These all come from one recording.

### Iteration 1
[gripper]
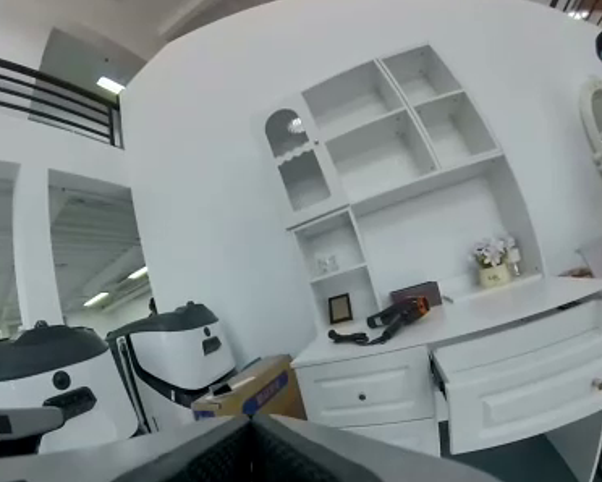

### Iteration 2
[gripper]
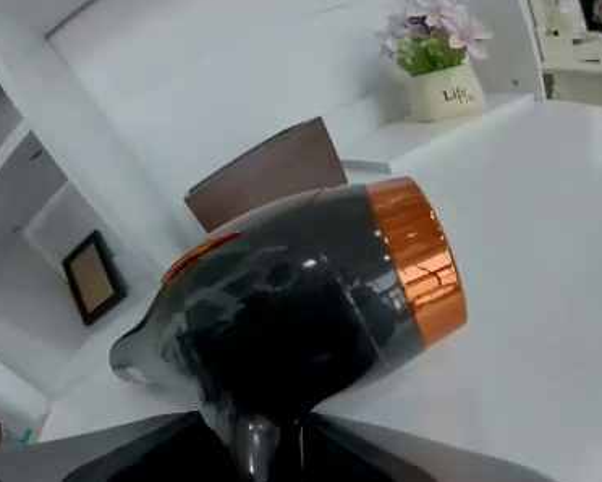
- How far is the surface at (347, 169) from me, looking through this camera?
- around 0.40 m
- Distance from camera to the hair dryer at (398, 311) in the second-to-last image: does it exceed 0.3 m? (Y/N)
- Y
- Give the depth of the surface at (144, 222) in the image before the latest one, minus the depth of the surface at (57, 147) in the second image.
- 1.68 m
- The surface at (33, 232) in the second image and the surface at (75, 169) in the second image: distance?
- around 0.35 m
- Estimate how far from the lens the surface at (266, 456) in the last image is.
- around 0.06 m
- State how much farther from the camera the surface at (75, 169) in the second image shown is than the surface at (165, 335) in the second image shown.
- around 0.08 m
